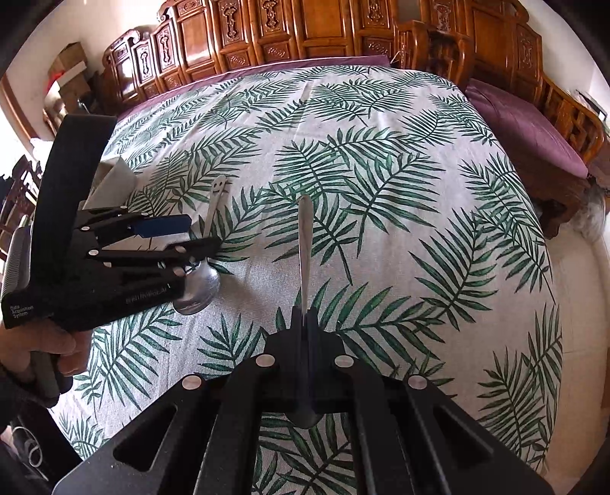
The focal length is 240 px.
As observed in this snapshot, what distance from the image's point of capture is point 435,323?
0.14 meters

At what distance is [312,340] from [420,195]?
6.69 inches

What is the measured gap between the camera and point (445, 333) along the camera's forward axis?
13.4 cm

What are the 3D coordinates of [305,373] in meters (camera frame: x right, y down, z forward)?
(0.001, 0.044, 0.081)

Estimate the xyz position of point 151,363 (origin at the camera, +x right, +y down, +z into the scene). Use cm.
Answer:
(-12.6, 8.9, 15.1)

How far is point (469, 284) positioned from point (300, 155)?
0.20 metres

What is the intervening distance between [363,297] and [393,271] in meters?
0.03

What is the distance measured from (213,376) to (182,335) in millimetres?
43

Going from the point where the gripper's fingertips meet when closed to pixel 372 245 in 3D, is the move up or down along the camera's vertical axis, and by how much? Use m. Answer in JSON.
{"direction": "up", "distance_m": 0.046}

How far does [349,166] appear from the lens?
22.2 cm

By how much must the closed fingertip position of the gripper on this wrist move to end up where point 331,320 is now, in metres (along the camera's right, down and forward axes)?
(0.017, 0.006, 0.024)

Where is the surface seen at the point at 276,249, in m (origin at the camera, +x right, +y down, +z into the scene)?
(-0.021, -0.006, 0.186)

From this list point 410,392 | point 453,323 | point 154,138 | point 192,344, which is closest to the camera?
point 410,392

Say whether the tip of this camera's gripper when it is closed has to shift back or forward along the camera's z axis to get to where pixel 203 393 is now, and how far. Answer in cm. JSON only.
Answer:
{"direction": "back", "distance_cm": 6.7}

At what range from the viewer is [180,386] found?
62 millimetres

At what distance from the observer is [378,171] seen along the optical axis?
0.21 m

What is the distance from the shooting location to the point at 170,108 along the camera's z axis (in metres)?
0.45

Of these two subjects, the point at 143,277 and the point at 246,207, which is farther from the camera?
the point at 246,207

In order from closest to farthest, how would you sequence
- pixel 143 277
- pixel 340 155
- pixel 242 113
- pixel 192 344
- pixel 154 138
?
pixel 143 277
pixel 192 344
pixel 340 155
pixel 242 113
pixel 154 138

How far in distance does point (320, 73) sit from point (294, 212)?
0.40 metres

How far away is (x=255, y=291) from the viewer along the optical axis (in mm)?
171

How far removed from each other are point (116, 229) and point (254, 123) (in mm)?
243

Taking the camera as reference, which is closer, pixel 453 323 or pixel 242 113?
pixel 453 323

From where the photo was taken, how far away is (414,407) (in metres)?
0.06

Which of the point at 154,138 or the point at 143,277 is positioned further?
the point at 154,138

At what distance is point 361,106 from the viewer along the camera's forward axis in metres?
0.28

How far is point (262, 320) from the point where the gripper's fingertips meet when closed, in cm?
4.3
